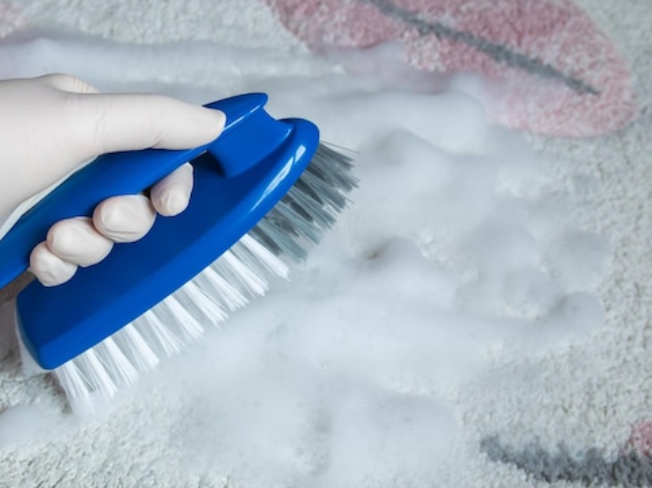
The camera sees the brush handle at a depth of 0.571 m.
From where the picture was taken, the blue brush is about 0.580 m away.
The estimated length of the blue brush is 0.141 m.
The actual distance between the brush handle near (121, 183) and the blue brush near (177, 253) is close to 0.035 m.
